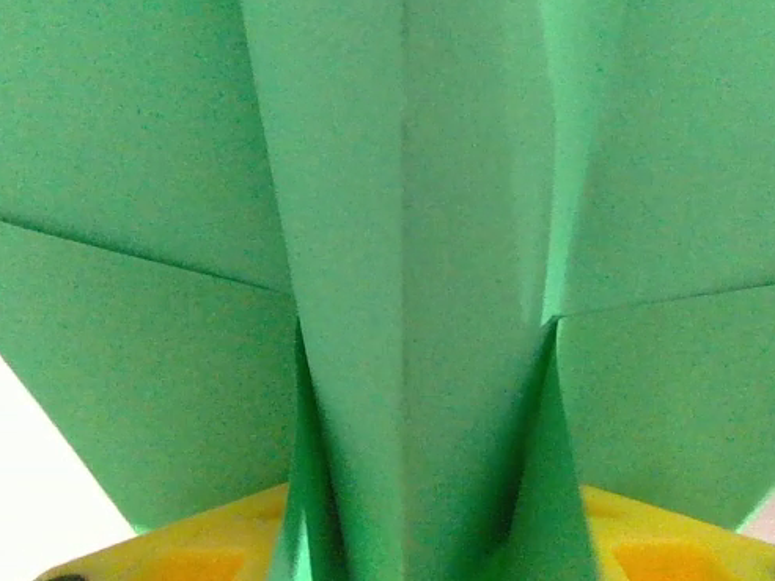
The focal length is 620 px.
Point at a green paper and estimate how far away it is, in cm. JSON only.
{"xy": [697, 398], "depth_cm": 8.6}
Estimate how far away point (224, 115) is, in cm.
7.8
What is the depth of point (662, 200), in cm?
8.4
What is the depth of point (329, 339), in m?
0.074
